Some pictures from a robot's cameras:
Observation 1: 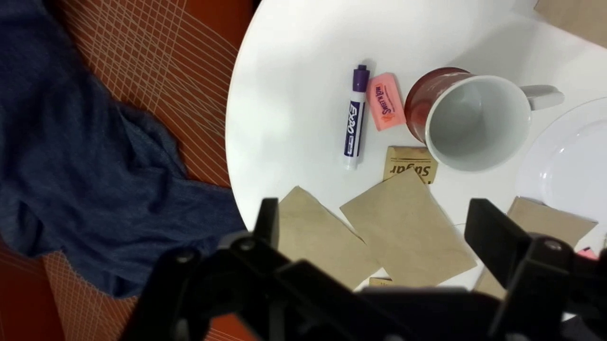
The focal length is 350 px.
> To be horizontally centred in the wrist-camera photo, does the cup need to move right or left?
left
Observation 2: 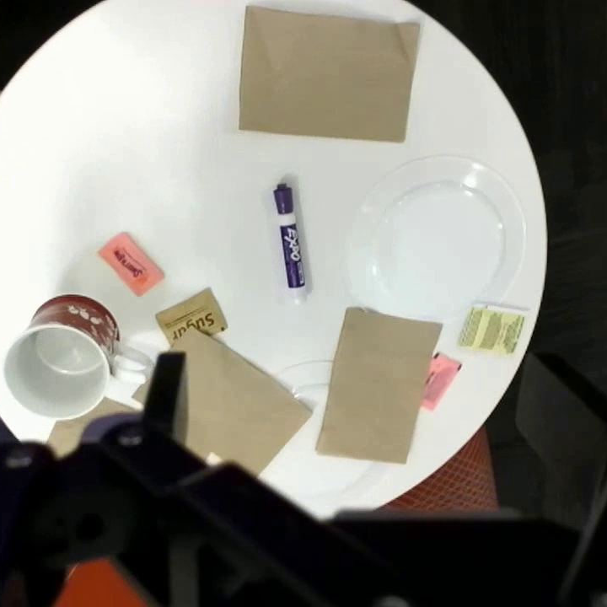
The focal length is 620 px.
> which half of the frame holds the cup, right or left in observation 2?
left
